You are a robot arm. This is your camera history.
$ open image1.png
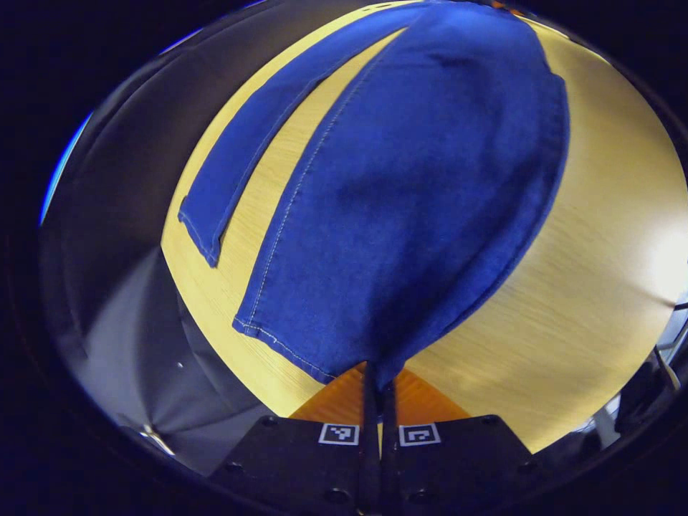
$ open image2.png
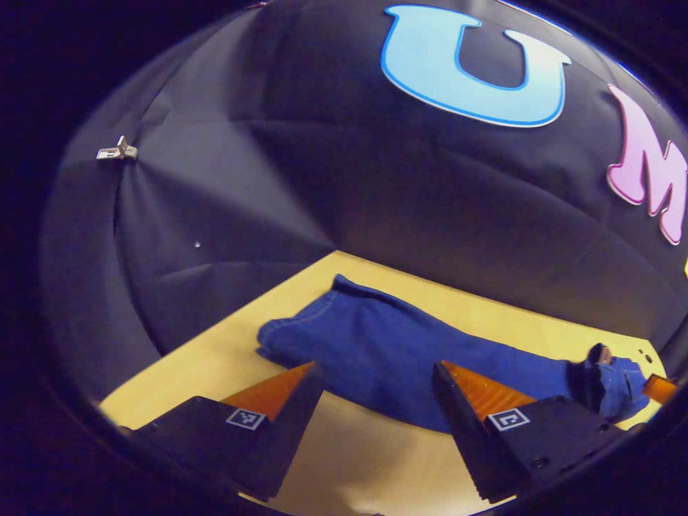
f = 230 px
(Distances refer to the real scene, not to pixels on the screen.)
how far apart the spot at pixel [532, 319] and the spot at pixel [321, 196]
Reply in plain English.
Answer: 0.471 m or so.
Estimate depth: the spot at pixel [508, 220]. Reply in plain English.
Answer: Around 0.285 m.
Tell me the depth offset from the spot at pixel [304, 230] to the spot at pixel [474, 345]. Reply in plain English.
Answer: Looks like -0.236 m.
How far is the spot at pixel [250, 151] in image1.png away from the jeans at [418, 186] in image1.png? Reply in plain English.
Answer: Just about 0.201 m.
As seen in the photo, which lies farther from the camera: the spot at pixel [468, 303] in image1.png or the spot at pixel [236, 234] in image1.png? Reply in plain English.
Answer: The spot at pixel [236, 234] in image1.png, it's more distant.
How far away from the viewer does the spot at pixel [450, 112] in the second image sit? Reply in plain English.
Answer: Somewhere near 0.236 m.
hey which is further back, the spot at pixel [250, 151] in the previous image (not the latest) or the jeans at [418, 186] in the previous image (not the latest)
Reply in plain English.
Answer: Looks like the spot at pixel [250, 151] in the previous image (not the latest).
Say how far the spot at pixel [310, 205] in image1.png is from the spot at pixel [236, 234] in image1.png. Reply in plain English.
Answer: About 0.109 m.
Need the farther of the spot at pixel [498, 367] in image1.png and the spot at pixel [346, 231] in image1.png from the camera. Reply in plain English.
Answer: My answer is the spot at pixel [346, 231] in image1.png.
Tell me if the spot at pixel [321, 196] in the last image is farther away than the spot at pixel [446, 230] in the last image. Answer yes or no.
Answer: yes
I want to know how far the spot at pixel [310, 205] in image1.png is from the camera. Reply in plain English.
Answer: 0.161 m.
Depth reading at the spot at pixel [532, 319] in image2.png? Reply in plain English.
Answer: 0.298 m or so.
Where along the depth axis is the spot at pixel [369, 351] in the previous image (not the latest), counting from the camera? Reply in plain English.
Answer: About 0.133 m from the camera.
